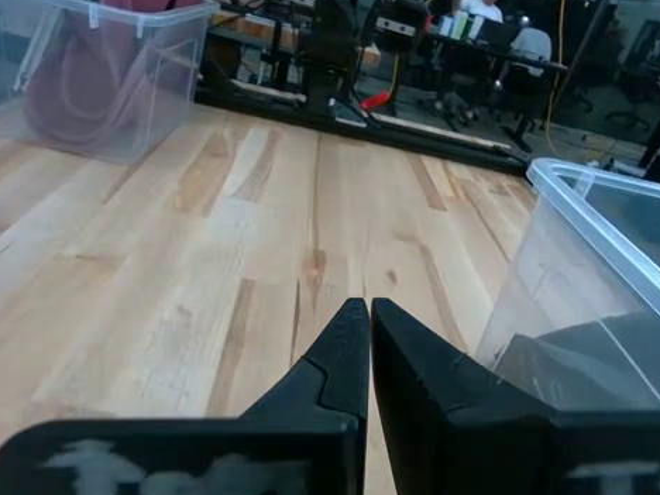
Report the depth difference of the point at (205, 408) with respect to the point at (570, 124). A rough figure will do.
-405cm
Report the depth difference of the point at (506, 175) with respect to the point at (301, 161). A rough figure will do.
15cm
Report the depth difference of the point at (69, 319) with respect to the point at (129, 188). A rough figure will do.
-15cm
